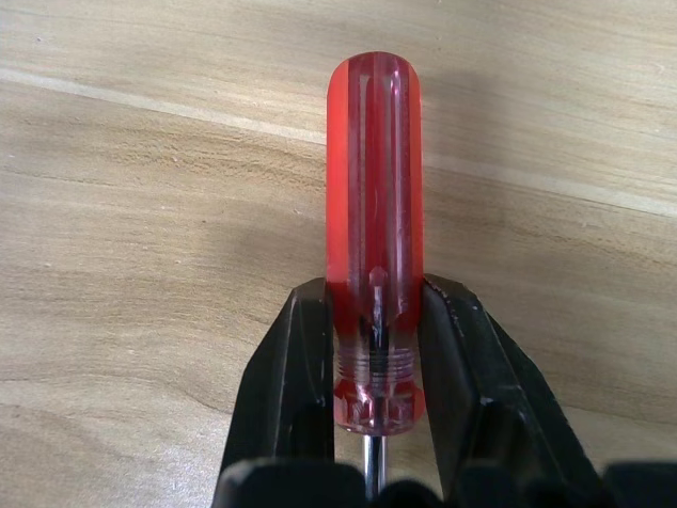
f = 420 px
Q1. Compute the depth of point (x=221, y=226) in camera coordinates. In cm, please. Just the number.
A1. 12.2

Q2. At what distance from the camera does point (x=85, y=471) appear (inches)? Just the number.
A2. 4.4

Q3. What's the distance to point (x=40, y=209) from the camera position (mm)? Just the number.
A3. 122

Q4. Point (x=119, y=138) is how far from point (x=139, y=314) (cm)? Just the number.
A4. 5.4

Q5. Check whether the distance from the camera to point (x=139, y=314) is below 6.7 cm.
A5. nope

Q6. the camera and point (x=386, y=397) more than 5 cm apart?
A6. yep

